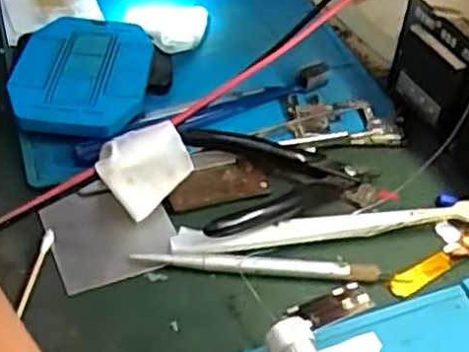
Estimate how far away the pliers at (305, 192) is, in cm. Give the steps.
Opposite edges: (202, 229), (373, 188)
True size across the line of sight ≈ 10.3 cm
Apparent size = √((373 − 202)² + (229 − 188)²) = 176 px
Focal length ≈ 710 px
Distance = focal length × true size / apparent size = 710 × 10.3 / 176 = 41.6 cm
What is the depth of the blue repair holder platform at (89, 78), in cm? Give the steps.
Opposite edges: (7, 78), (149, 78)
True size across the line of sight ≈ 9.6 cm
Apparent size = 149 − 7 = 142 px
Distance = focal length × true size / apparent size = 710 × 9.6 / 142 = 48.0 cm
